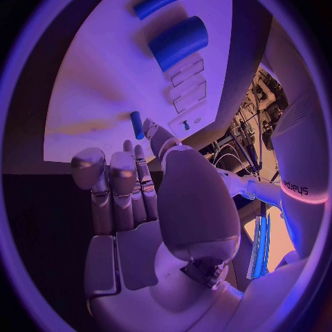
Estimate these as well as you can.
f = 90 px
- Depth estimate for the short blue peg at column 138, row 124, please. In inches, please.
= 5.3
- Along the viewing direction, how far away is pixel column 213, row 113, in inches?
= 10.7
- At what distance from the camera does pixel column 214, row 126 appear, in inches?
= 15.5
